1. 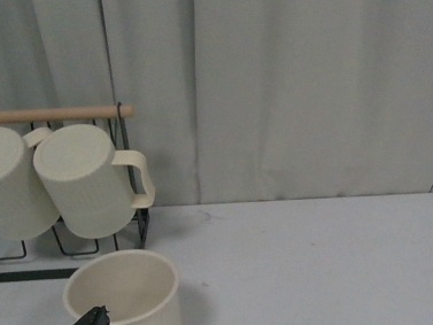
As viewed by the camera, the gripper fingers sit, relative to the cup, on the right.
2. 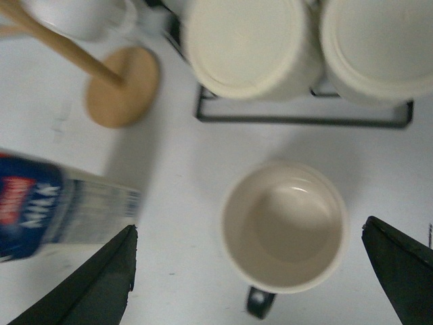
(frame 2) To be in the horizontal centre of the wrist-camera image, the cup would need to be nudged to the left.
